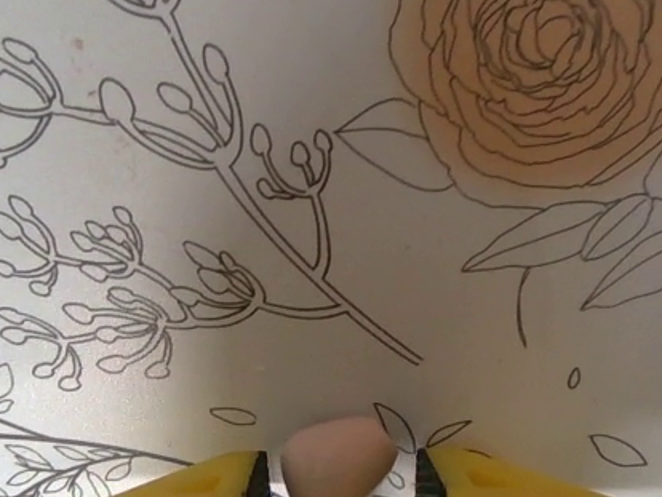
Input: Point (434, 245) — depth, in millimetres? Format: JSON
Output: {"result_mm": 83}
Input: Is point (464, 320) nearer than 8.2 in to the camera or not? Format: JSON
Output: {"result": true}
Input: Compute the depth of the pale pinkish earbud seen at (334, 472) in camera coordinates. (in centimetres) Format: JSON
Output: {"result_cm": 9.0}
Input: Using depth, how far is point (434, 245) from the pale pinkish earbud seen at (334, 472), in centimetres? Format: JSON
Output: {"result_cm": 3.6}
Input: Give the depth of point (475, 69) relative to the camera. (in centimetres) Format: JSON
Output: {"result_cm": 7.5}
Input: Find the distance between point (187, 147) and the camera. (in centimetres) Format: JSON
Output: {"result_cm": 8.0}
